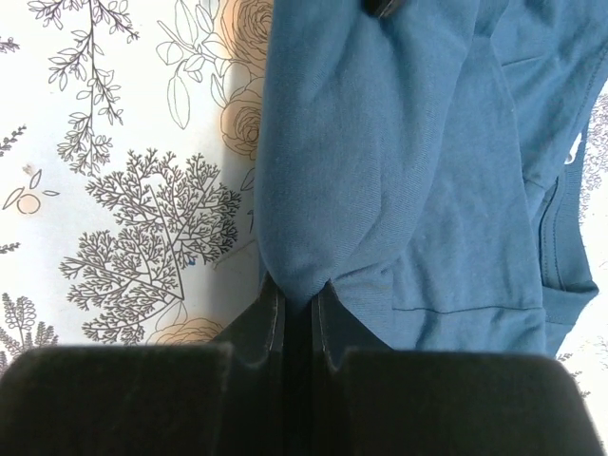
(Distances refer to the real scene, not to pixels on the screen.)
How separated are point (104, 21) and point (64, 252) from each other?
89 millimetres

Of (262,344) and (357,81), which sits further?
(357,81)

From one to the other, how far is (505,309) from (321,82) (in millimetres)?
160

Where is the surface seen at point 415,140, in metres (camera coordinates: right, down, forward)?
(0.041, -0.034, 0.136)

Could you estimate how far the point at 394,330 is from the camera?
0.183m

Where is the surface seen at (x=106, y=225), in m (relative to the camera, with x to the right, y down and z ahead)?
(-0.078, -0.003, 0.147)

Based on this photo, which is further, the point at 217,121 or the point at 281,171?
the point at 217,121

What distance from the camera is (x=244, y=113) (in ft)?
0.518

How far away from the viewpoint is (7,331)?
14.1 cm

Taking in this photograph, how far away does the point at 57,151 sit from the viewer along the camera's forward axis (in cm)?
13.8

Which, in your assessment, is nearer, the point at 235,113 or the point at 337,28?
the point at 337,28

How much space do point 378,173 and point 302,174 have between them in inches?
1.09

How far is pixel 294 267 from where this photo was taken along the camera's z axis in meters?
0.118

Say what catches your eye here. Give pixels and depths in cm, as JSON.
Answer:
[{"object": "teal shirt", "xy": [342, 142], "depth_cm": 12.0}]

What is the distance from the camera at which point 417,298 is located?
0.185 m

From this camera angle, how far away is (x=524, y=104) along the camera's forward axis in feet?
0.610

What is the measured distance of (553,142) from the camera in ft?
0.627

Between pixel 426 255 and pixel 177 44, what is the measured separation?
0.472ft
